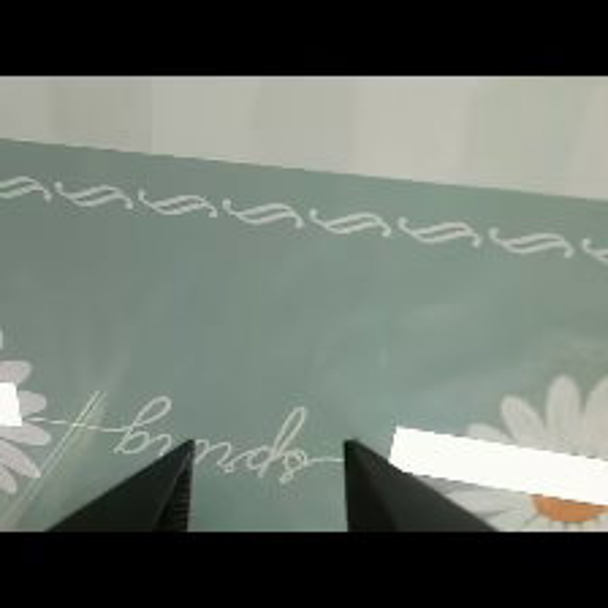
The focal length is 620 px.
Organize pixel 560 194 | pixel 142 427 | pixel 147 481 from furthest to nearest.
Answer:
pixel 142 427 → pixel 560 194 → pixel 147 481

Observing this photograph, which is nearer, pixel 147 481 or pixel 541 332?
pixel 147 481

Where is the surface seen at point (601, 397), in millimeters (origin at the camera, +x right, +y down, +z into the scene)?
(142, 25, 263)

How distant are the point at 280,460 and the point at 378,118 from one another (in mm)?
162

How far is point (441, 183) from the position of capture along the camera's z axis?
0.764 feet

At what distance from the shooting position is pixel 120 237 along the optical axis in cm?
26.3

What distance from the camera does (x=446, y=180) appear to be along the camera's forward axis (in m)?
0.232

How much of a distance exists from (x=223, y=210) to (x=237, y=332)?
0.055 meters

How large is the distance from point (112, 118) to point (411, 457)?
0.197 metres

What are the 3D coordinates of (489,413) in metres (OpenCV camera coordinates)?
(0.100, 0.034, 0.275)

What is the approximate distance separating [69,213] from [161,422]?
107 millimetres

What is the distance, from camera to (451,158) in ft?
0.749

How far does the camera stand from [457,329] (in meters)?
0.259

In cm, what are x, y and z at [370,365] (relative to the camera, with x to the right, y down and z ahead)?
(4.7, 1.2, 27.3)

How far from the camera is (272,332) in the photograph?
0.272 metres

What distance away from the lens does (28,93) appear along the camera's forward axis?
9.55 inches

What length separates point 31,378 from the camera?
1.003 feet

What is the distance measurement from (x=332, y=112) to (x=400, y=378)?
0.380 feet

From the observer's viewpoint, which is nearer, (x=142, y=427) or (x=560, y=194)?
(x=560, y=194)

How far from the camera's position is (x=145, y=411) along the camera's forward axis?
11.87 inches

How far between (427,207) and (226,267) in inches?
3.31

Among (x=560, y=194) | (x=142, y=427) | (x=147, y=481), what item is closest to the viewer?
(x=147, y=481)
